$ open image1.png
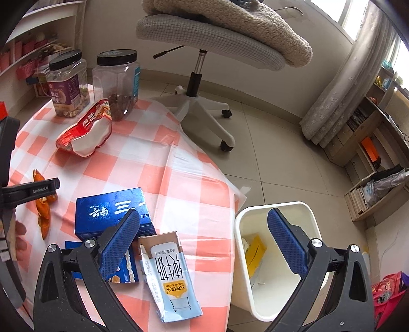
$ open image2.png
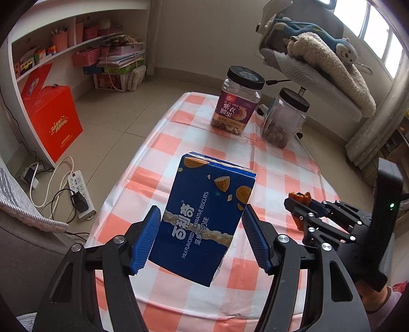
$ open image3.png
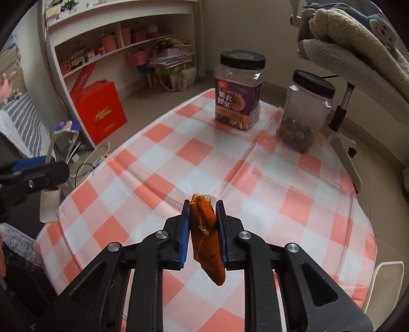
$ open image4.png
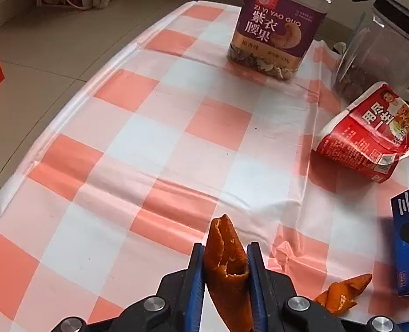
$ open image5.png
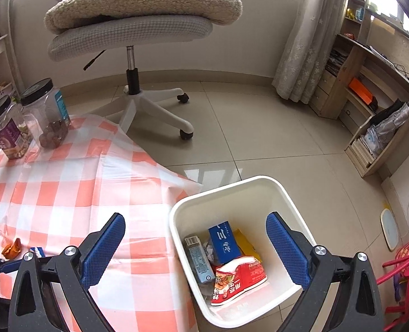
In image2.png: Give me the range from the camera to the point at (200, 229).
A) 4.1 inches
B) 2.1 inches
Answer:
A) 4.1 inches
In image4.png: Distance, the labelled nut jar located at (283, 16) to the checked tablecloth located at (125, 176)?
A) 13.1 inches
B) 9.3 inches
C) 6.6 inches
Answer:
B) 9.3 inches
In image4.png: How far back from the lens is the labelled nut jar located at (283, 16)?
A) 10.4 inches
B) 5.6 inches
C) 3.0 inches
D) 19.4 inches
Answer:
A) 10.4 inches
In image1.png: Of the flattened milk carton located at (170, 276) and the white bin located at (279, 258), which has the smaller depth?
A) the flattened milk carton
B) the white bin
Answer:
A) the flattened milk carton
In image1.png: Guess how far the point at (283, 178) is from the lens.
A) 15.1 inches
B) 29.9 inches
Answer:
B) 29.9 inches
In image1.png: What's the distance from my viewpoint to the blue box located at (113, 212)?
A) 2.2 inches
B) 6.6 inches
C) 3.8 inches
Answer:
B) 6.6 inches
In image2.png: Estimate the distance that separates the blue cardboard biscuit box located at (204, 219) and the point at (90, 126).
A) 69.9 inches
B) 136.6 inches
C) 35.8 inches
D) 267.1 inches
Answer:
C) 35.8 inches
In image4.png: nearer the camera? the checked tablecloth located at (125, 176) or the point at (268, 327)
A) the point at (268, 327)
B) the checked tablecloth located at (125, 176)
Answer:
A) the point at (268, 327)
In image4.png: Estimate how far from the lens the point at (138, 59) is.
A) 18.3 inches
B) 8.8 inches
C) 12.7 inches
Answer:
C) 12.7 inches
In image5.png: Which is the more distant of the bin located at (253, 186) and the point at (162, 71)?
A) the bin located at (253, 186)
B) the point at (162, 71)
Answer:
B) the point at (162, 71)
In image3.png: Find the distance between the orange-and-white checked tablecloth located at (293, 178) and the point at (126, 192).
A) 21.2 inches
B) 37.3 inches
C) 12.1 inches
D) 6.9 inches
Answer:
C) 12.1 inches
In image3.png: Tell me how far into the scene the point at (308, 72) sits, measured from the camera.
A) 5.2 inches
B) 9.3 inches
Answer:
B) 9.3 inches
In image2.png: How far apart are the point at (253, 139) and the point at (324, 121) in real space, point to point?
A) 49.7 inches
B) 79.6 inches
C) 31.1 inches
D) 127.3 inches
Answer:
A) 49.7 inches
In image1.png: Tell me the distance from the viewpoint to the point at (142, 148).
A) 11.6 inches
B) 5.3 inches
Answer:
A) 11.6 inches
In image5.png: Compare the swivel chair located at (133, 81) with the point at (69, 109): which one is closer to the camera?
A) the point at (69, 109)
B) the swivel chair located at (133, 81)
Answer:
B) the swivel chair located at (133, 81)
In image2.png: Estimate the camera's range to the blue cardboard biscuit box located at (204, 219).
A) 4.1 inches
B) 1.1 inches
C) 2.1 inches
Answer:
A) 4.1 inches
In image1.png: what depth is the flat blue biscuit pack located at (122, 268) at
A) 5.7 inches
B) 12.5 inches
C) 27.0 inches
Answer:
A) 5.7 inches
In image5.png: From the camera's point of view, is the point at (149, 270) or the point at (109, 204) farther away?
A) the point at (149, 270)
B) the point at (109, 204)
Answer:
B) the point at (109, 204)
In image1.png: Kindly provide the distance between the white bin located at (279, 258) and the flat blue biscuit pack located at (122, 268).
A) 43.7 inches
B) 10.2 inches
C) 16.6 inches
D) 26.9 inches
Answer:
C) 16.6 inches
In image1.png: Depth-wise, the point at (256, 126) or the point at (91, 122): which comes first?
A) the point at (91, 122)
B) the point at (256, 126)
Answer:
A) the point at (91, 122)
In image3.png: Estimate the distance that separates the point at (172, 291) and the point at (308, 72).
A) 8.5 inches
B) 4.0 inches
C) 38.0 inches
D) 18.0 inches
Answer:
D) 18.0 inches
